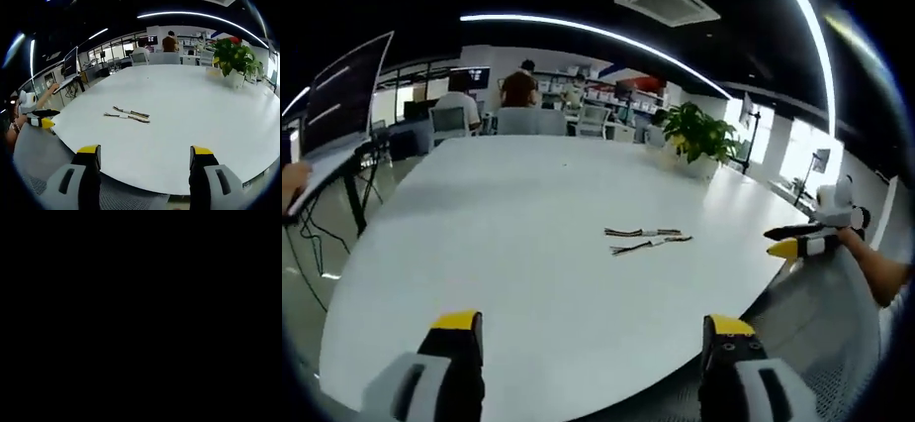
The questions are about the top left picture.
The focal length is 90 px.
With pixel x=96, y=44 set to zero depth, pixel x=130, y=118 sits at -4140 mm.
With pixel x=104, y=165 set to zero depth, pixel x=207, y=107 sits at 110 mm.
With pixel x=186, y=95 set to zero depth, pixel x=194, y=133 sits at -160 mm.
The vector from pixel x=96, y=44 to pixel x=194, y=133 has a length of 6713 mm.
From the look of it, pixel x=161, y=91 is 427 mm from the camera.
